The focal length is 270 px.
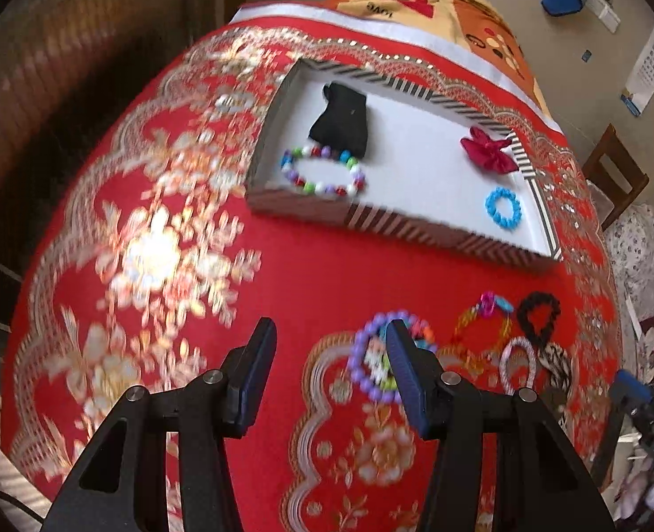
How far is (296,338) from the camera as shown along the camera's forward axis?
0.18m

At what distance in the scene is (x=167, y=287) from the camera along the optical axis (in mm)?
179

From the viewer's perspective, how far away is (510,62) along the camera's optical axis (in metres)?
0.37

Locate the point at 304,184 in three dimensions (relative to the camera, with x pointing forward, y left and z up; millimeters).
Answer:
(226, 19, 69)

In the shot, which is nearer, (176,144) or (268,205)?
(268,205)

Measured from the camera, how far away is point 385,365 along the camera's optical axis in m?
0.18

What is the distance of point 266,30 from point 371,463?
55.6cm

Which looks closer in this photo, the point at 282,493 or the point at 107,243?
the point at 282,493

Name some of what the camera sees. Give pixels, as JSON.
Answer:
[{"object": "purple bracelet", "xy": [373, 357]}]

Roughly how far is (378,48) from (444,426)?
1.552ft

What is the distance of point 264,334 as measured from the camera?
10.5 cm

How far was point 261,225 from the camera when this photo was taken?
21.2 centimetres

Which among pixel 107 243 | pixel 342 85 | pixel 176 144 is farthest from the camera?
pixel 342 85

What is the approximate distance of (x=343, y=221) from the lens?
0.698ft

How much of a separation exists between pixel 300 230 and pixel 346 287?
0.06 meters

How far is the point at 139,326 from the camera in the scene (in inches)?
6.44

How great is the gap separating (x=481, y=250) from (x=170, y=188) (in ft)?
0.96

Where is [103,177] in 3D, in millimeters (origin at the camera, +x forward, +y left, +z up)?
(201, 232, 90)
